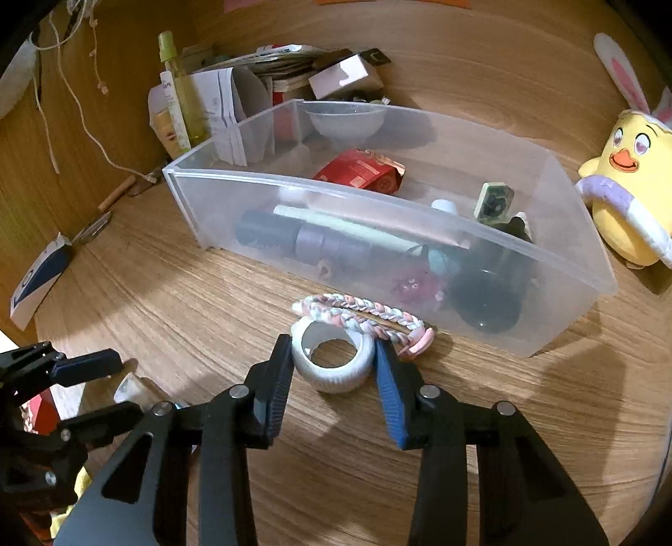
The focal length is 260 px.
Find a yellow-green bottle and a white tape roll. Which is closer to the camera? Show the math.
Yellow-green bottle: at (187, 97), depth ≈ 23.1 cm
White tape roll: at (309, 332), depth ≈ 12.3 cm
Depths: 12.3 < 23.1
Answer: white tape roll
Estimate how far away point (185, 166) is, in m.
0.15
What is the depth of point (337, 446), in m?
0.10
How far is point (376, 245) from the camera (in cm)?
11.2
